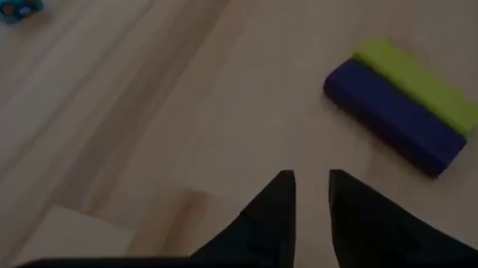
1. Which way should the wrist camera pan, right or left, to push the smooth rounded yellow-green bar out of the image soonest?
left
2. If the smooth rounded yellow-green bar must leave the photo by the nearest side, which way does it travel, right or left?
right
